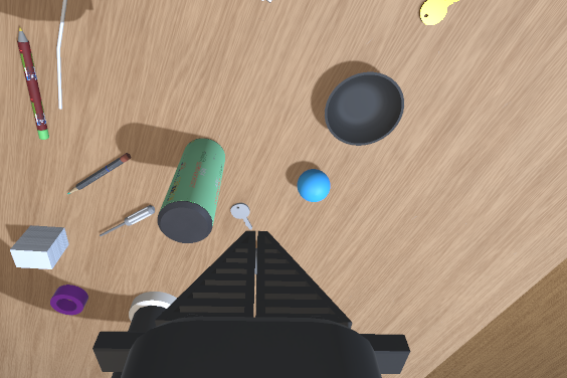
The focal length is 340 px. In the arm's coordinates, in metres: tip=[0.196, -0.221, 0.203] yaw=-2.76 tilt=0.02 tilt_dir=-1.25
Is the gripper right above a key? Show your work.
Key: at (438, 7)
Spot straight below the gripper: (261, 63)
Gap right in the image ≈ 0.182 m
Gap up in the image ≈ 0.066 m
Image right, in the arm's axes = (cos(yaw), sin(yaw)) = (cos(-2.76), sin(-2.76)) = (-0.928, -0.372)
Image up, in the arm's axes = (-sin(yaw), cos(yaw)) = (0.372, -0.928)
Move = gap right * image right + gap up * image up = 0.182 * (-0.928, -0.372) + 0.066 * (0.372, -0.928) = (-0.144, -0.129) m
New position = tip + move = (0.196, -0.221) + (-0.144, -0.129) = (0.052, -0.350) m
Distance to move = sqrt((-0.144)^2 + (-0.129)^2) = 0.193 m
Lined up (within 0.02 m)? 0.193 >= 0.02, so no
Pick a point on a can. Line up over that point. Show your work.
Can: at (193, 193)
Spot straight below the gripper: (261, 63)
Gap right in the image ≈ -0.062 m
Gap up in the image ≈ -0.096 m
Image right, in the arm's axes = (cos(yaw), sin(yaw)) = (cos(-2.76), sin(-2.76)) = (-0.928, -0.372)
Image up, in the arm's axes = (-sin(yaw), cos(yaw)) = (0.372, -0.928)
Move = gap right * image right + gap up * image up = -0.062 * (-0.928, -0.372) + (-0.096) * (0.372, -0.928) = (0.022, 0.112) m
New position = tip + move = (0.196, -0.221) + (0.022, 0.112) = (0.218, -0.109) m
Distance to move = sqrt(0.022^2 + 0.112^2) = 0.114 m
Lined up already (within 0.02 m)? 0.114 >= 0.02, so no
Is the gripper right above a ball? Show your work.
Ball: at (314, 185)
Spot straight below the gripper: (261, 63)
Gap right in the image ≈ 0.070 m
Gap up in the image ≈ -0.138 m
Image right, in the arm's axes = (cos(yaw), sin(yaw)) = (cos(-2.76), sin(-2.76)) = (-0.928, -0.372)
Image up, in the arm's axes = (-sin(yaw), cos(yaw)) = (0.372, -0.928)
Move = gap right * image right + gap up * image up = 0.070 * (-0.928, -0.372) + (-0.138) * (0.372, -0.928) = (-0.116, 0.102) m
New position = tip + move = (0.196, -0.221) + (-0.116, 0.102) = (0.080, -0.119) m
Distance to move = sqrt((-0.116)^2 + 0.102^2) = 0.154 m
Lined up (within 0.02 m)? 0.154 >= 0.02, so no
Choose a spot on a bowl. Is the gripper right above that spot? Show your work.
Bowl: at (364, 109)
Spot straight below the gripper: (261, 63)
Gap right in the image ≈ 0.125 m
Gap up in the image ≈ -0.049 m
Image right, in the arm's axes = (cos(yaw), sin(yaw)) = (cos(-2.76), sin(-2.76)) = (-0.928, -0.372)
Image up, in the arm's axes = (-sin(yaw), cos(yaw)) = (0.372, -0.928)
Move = gap right * image right + gap up * image up = 0.125 * (-0.928, -0.372) + (-0.049) * (0.372, -0.928) = (-0.134, -0.001) m
New position = tip + move = (0.196, -0.221) + (-0.134, -0.001) = (0.062, -0.222) m
Distance to move = sqrt((-0.134)^2 + (-0.001)^2) = 0.134 m
Lined up (within 0.02 m)? 0.134 >= 0.02, so no
